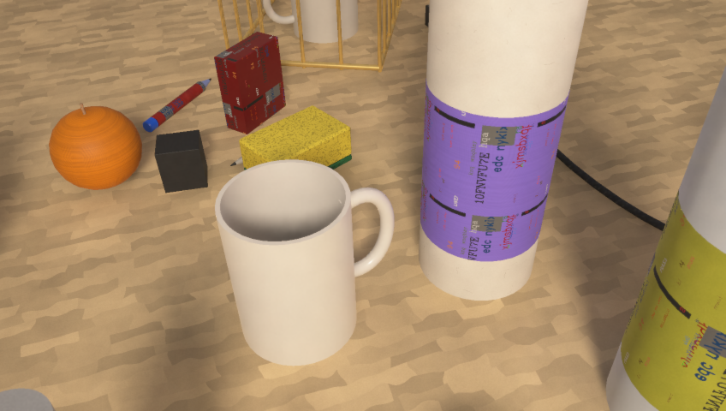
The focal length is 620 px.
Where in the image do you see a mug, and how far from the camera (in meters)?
(299, 275), 0.361 meters

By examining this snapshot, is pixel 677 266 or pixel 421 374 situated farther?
pixel 421 374

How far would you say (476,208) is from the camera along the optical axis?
40.0 centimetres

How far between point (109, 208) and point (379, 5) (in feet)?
1.157

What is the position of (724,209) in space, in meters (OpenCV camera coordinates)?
(0.151, 0.002, 0.259)

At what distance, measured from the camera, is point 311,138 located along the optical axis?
0.556m

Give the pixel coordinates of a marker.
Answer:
(175, 105)

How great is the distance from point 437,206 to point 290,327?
126mm

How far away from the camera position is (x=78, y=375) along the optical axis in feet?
1.351

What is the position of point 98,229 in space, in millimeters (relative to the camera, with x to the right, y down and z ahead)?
(-224, 20, 526)

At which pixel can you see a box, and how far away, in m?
(251, 81), 0.610 m

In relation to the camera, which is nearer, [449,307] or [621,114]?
[449,307]

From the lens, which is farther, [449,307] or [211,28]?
[211,28]

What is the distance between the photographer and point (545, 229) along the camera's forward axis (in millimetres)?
510

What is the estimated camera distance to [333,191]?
40.3 cm

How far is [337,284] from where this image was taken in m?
0.385

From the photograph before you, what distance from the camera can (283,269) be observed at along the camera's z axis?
1.166 feet

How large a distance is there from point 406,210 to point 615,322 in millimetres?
188

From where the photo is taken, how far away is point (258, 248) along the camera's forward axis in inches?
13.66

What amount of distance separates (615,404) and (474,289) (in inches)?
4.66

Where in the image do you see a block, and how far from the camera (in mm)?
[181, 161], 544 mm
